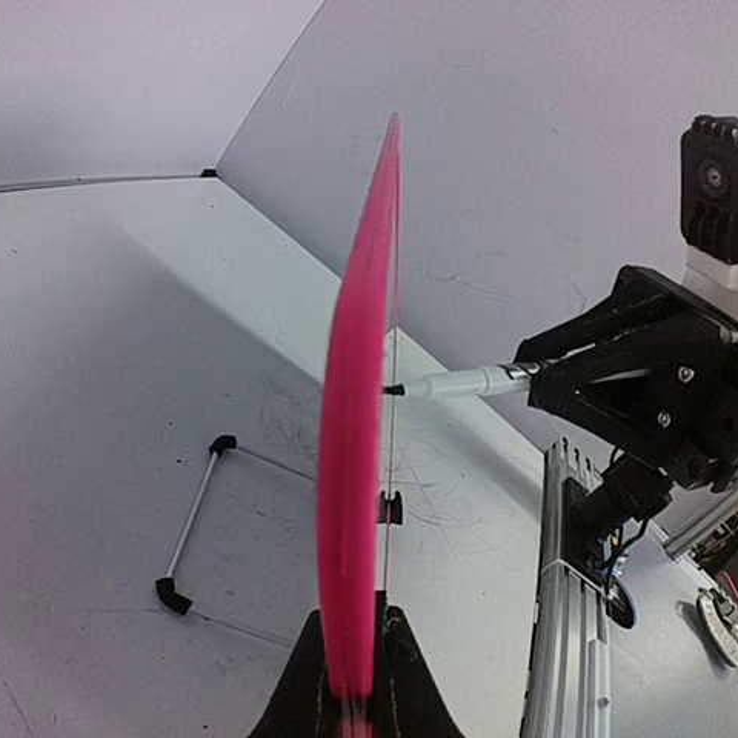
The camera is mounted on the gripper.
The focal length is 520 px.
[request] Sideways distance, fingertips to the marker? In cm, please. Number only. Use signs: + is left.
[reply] -4.4
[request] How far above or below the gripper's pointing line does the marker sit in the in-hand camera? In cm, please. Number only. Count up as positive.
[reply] 0.6
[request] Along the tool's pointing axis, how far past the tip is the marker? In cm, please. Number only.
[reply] 9.2
